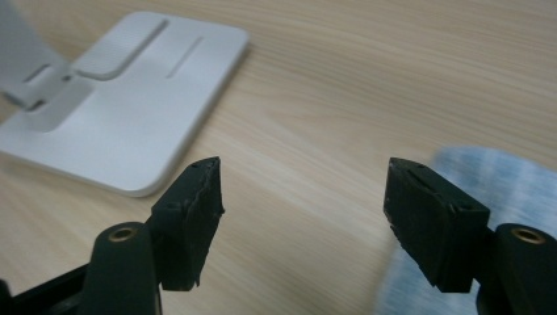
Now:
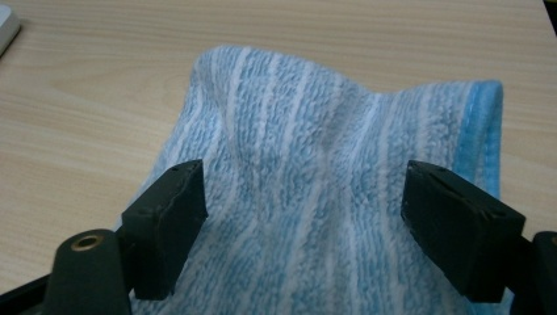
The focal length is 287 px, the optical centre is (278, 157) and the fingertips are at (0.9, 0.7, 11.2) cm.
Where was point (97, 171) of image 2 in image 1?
[319, 215]
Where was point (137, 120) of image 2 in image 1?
[352, 173]
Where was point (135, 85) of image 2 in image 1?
[346, 137]
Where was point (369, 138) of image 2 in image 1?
out of view
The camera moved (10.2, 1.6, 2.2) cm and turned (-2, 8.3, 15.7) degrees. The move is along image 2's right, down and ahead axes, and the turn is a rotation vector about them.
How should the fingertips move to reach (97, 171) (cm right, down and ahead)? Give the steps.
In image 1: (319, 215)
Lens distortion: small
Corrected for the turn = (319, 215) rotated by (2, -8.3, -15.7) degrees = (290, 197)
Disparity in x = 290 - 97 = 193 px
Pixels from centre = 290 - 278 = 12 px
Depth = (focal length * move right - pixels from centre * move ahead) / disparity = (287 * 10.2 - 12 * 2.2) / 193 = (2927.4 - 26.4) / 193 = 2901 / 193 = 15.0 cm
Right of the camera = (x - centre x) * depth / focal length = (97 - 278) * 15.0 / 287 = -9.5 cm
Down from the camera = (y - centre y) * depth / focal length = (171 - 157) * 15.0 / 287 = 0.7 cm
From the fingertips = (right, down, depth) - fingertips = (-9.5, 0.7, 15.0) - (0.9, 0.7, 11.2) = (-10.4, 0.0, 3.8) cm
Would closing now pinch that exact spot? no
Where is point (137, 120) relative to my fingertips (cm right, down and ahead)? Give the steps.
In image 1: (352, 173)
Lens distortion: small
Corrected for the turn = (352, 173) rotated by (2, -8.3, -15.7) degrees = (310, 148)
Disparity in x = 310 - 137 = 173 px
Pixels from centre = 310 - 278 = 32 px
Depth = (focal length * move right - pixels from centre * move ahead) / disparity = (287 * 10.2 - 32 * 2.2) / 173 = (2927.4 - 70.4) / 173 = 2857 / 173 = 16.5 cm
Right of the camera = (x - centre x) * depth / focal length = (137 - 278) * 16.5 / 287 = -8.1 cm
Down from the camera = (y - centre y) * depth / focal length = (120 - 157) * 16.5 / 287 = -2.1 cm
From the fingertips = (right, down, depth) - fingertips = (-8.1, -2.1, 16.5) - (0.9, 0.7, 11.2) = (-9.0, -2.8, 5.3) cm
Would closing now pinch that exact spot? no
